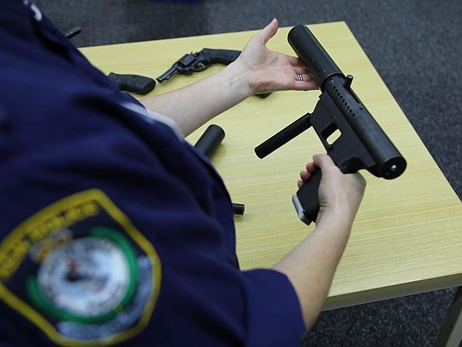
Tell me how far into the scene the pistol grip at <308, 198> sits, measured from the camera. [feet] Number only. 4.8
